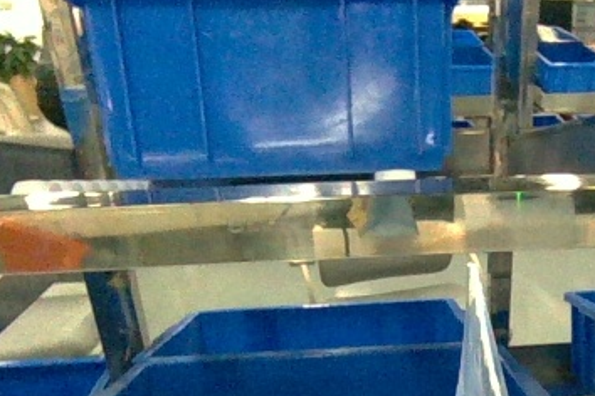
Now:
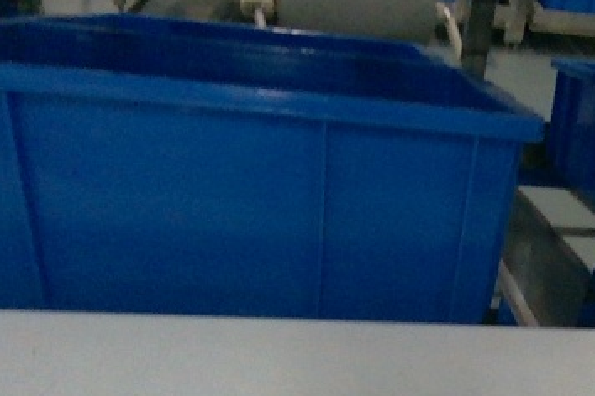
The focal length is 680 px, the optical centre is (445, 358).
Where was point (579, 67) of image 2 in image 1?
[590, 307]
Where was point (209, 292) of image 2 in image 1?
out of view
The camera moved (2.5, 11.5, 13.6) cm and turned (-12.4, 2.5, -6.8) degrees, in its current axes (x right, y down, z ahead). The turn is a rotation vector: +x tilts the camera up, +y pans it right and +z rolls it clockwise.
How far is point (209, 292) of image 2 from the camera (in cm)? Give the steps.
Same point in image 1: out of view, so can't triangulate
Depth by eye ≈ 48.1 cm
